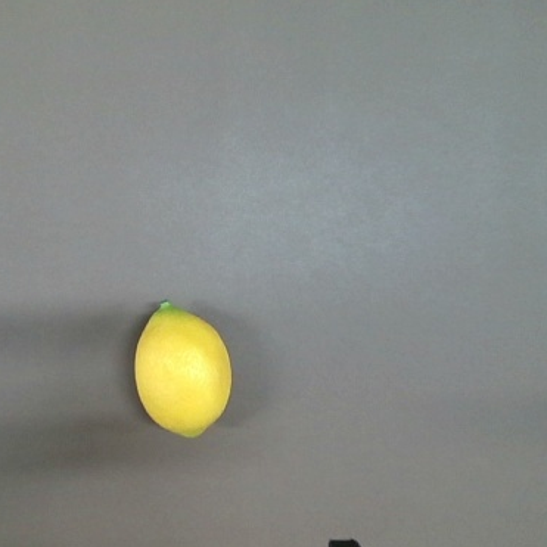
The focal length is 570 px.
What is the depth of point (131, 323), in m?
0.409
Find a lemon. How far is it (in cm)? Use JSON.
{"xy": [182, 361], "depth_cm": 36.1}
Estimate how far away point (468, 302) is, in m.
0.405
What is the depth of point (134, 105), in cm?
38.6
